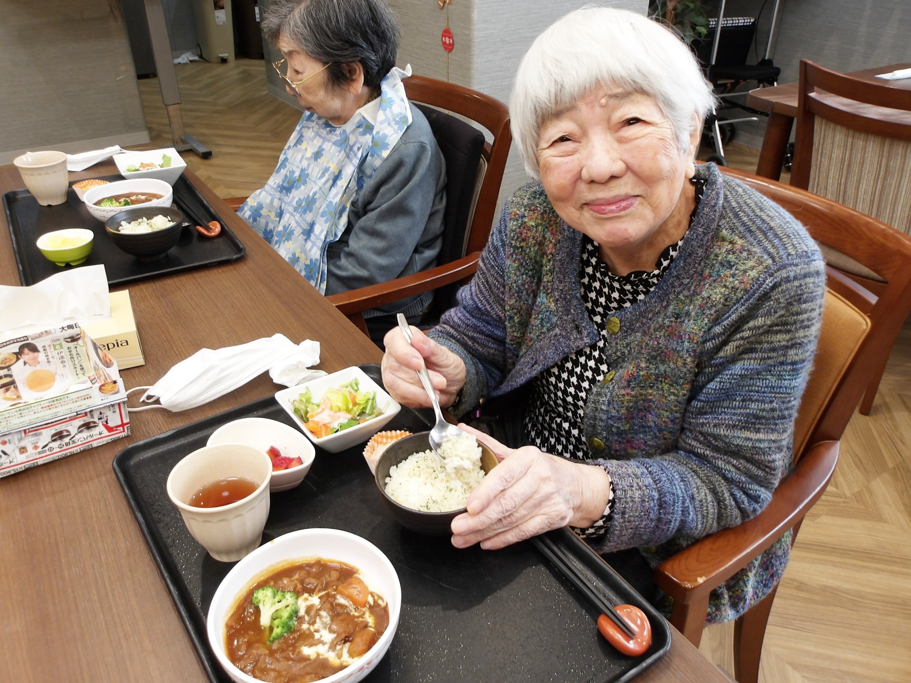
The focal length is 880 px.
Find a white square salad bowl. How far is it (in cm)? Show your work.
Location: (334, 384)
Endpoints: (275, 399), (396, 414)
Span in pixels = sqrt((396 - 275)^2 + (414 - 399)^2) = 122 px
Real span: about 12.4 cm
Depth = focal length * real span / span in pixels = 880 * 12.4 / 122 = 89.4 cm
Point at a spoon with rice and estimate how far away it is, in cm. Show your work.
Location: (442, 424)
Endpoints: (400, 313), (458, 468)
Span in pixels = sqrt((458 - 400)^2 + (468 - 313)^2) = 165 px
Real span: about 15.6 cm
Depth = focal length * real span / span in pixels = 880 * 15.6 / 165 = 83.2 cm
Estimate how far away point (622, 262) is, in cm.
92.6
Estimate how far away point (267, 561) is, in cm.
70.6
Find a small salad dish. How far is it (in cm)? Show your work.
Location: (339, 408)
Endpoints: (279, 404), (401, 408)
Span in pixels = sqrt((401 - 279)^2 + (408 - 404)^2) = 122 px
Real span: about 12.5 cm
Depth = focal length * real span / span in pixels = 880 * 12.5 / 122 = 90.2 cm
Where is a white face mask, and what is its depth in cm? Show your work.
Location: (230, 371)
Endpoints: (127, 392), (318, 349)
Span in pixels = sqrt((318 - 127)^2 + (392 - 349)^2) = 196 px
Real span: about 21.2 cm
Depth = focal length * real span / span in pixels = 880 * 21.2 / 196 = 95.2 cm
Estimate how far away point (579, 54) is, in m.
0.804
